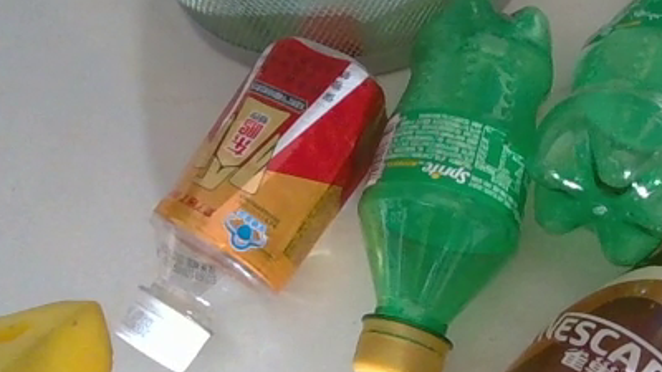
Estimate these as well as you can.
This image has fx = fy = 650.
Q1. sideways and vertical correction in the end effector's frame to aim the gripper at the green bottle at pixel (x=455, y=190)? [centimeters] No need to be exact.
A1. It's 2cm right and 5cm down in the gripper's frame.

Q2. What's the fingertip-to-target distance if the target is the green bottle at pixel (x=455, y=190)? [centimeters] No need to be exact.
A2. My estimate: 13cm.

